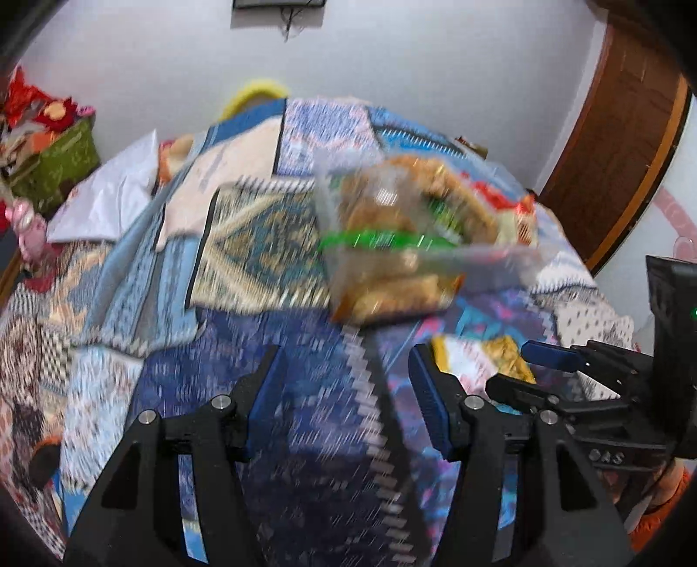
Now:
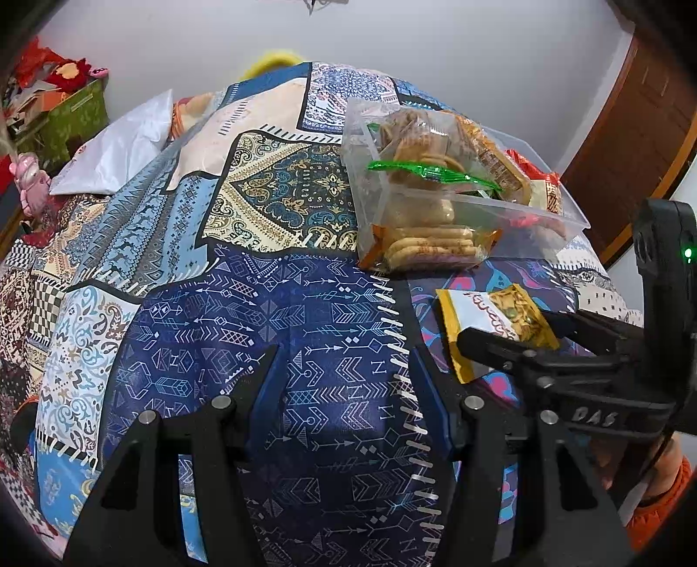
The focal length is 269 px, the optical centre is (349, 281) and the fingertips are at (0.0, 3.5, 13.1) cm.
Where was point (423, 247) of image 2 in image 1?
[386, 301]
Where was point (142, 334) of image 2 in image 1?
[148, 392]
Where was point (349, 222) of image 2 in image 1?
[322, 276]
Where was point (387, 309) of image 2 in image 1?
[357, 359]
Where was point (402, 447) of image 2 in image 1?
[370, 483]
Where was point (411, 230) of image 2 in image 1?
[374, 285]
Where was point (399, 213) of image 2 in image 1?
[360, 273]
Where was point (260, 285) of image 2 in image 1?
[244, 348]
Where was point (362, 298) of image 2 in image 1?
[333, 353]
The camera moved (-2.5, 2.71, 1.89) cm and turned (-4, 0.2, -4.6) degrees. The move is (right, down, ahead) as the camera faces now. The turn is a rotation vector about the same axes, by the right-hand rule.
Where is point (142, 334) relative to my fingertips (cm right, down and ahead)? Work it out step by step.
Same point in image 1: (148, 392)
Lens distortion: too large to triangulate
Depth by eye: about 14.6 cm
Right of the camera: about -14.7 cm
Down from the camera: about 3.7 cm
From the fingertips = (right, down, depth) - fingertips = (-14.7, 3.7, 14.6) - (0.0, 3.5, 13.1) = (-14.7, 0.2, 1.5) cm
Between the fingers? no
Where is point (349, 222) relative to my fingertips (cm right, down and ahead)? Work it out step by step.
Same point in image 1: (322, 276)
Lens distortion: small
With the camera's turn undone = (322, 276) rotated by (4, -0.2, 4.6) degrees = (322, 255)
Disparity in y = 255 - 222 = 33 px
Pixels from centre = 255 - 281 = -26 px
Depth = (focal length * move down - pixels from centre * move ahead) / disparity = (269 * 2.71 - (-26) * 1.89) / 33 = (728.99 - (-49.14)) / 33 = 778.13 / 33 = 23.6 cm
Right of the camera = (x - centre x) * depth / focal length = (349 - 349) * 23.6 / 269 = 0.0 cm
Down from the camera = (y - centre y) * depth / focal length = (222 - 281) * 23.6 / 269 = -5.2 cm
From the fingertips = (right, down, depth) - fingertips = (0.0, -5.2, 23.6) - (0.0, 3.5, 13.1) = (0.0, -8.7, 10.5) cm
Between the fingers? no
